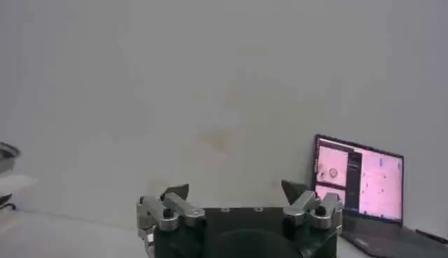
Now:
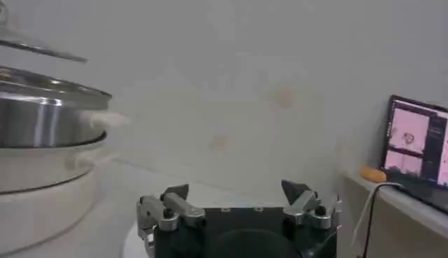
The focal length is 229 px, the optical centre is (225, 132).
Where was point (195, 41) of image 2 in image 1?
[130, 85]
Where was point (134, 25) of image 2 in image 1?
[65, 69]
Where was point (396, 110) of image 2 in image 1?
[321, 148]
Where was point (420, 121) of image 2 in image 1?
[341, 157]
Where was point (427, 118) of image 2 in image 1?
[346, 153]
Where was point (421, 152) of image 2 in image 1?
[344, 185]
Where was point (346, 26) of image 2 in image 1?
[273, 74]
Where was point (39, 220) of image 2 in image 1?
out of view
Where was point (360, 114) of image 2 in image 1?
[290, 152]
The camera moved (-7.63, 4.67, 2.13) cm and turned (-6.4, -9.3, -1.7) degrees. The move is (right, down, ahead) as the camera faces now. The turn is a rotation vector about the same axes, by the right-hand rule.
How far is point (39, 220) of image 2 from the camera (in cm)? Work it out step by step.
In image 1: out of view, so can't triangulate
Depth by eye ≈ 30.7 cm
